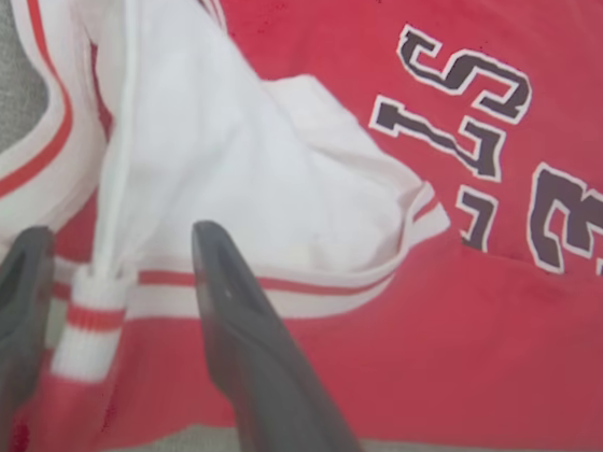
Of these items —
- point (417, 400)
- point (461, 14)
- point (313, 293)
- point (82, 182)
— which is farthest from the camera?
point (461, 14)

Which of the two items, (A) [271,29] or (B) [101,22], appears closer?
(B) [101,22]

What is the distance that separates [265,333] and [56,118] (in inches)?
3.49

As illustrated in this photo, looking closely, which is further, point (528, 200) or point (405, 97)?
point (528, 200)

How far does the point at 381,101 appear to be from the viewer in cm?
20.9

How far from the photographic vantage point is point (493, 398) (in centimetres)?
21.6

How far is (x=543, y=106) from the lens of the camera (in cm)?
27.0

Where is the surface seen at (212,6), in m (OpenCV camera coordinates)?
(-0.027, -0.070, 0.166)

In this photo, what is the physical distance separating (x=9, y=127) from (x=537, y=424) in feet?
0.728

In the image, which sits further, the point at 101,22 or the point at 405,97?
the point at 405,97

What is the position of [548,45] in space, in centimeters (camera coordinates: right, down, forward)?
(11.5, -8.7, 28.7)

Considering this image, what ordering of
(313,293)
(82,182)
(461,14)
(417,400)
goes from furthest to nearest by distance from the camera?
(461,14)
(417,400)
(313,293)
(82,182)

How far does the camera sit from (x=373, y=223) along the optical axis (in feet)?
0.594

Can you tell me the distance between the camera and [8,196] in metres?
0.118

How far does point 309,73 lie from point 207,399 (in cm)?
11.4

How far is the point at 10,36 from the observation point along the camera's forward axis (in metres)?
0.132

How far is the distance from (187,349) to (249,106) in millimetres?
69

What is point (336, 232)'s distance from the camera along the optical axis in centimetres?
16.9

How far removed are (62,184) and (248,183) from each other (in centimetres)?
5.0

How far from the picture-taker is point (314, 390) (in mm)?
76

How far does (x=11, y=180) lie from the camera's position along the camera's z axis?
121mm

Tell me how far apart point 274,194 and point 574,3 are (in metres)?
0.245

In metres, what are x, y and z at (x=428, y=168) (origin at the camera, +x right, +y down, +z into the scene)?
(0.045, -0.022, 0.216)
